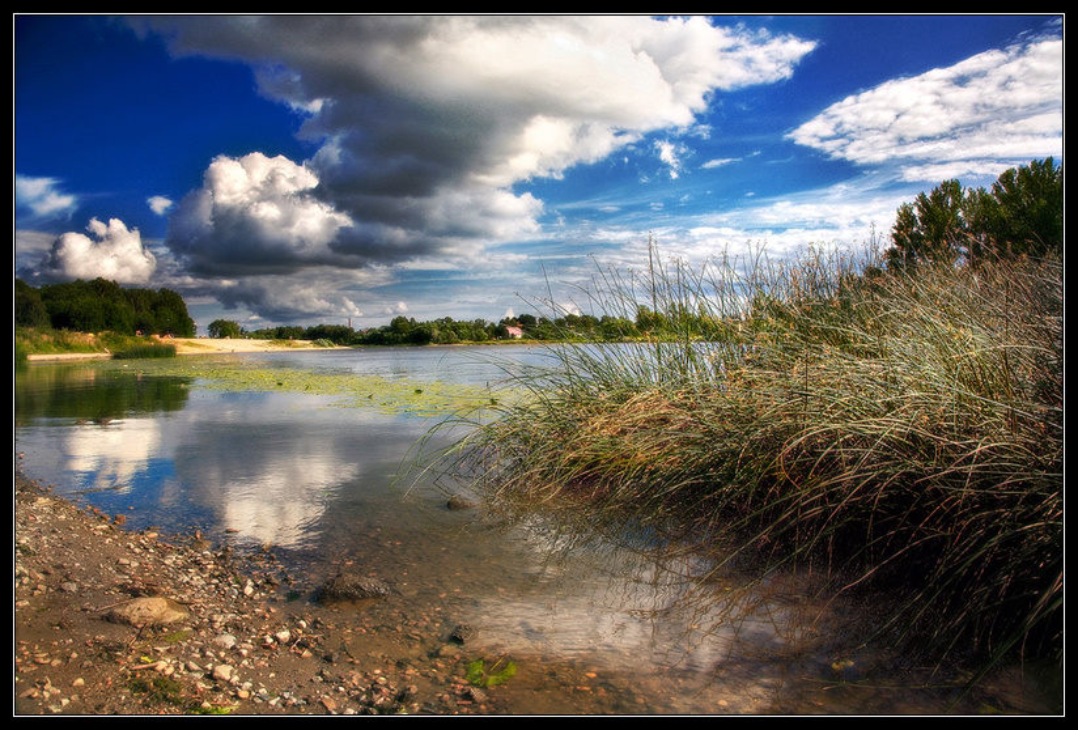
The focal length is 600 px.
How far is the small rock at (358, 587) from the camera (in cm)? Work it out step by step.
Opposite edges: (319, 588), (388, 588)
Actual size ≈ 28.8 cm
Apparent size = 388 - 319 = 69 px
Distance from the camera = focal length · actual size / apparent size = 600 · 28.8 / 69 = 250.4 cm
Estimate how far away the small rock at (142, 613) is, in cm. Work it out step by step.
Opposite edges: (105, 614), (189, 612)
Actual size ≈ 30.4 cm
Apparent size = √((189 - 105)² + (614 - 612)²) = 84 px
Distance from the camera = focal length · actual size / apparent size = 600 · 30.4 / 84 = 217.1 cm
